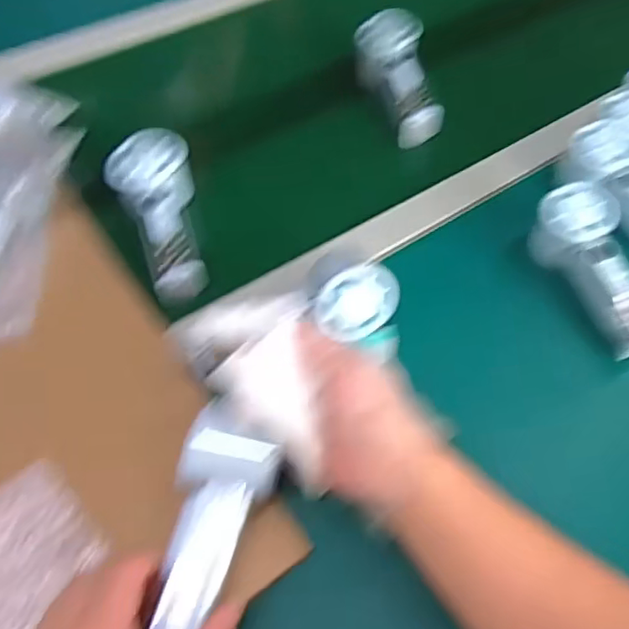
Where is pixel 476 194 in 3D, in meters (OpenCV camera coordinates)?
(0.163, -0.119, 0.581)

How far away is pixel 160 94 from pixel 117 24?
25.23 inches

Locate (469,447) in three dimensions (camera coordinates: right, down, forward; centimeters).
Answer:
(16.9, 14.4, 63.9)

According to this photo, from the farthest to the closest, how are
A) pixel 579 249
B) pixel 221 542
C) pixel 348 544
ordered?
1. pixel 579 249
2. pixel 348 544
3. pixel 221 542

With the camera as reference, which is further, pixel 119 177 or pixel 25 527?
pixel 119 177

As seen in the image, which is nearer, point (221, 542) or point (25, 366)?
point (221, 542)

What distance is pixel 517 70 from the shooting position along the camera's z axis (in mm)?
1429

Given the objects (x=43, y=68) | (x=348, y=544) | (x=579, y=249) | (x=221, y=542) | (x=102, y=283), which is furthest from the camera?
(x=43, y=68)

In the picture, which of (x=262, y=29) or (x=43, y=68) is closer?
(x=43, y=68)

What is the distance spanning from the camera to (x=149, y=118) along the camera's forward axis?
139.1 centimetres

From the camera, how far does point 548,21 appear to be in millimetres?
1342

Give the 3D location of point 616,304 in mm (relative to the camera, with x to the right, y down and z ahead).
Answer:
(252, -8, 475)

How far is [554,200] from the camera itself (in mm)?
498

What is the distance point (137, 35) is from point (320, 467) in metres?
0.607

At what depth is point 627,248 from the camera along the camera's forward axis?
21.05 inches

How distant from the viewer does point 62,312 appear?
1.738 feet

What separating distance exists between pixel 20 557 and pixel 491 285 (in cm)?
45.9

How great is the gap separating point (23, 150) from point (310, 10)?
1052mm

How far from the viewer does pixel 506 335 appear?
618mm

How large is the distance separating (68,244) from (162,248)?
91 mm

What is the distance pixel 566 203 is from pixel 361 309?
0.202 metres

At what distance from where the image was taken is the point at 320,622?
1.362 ft

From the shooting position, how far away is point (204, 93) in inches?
56.19
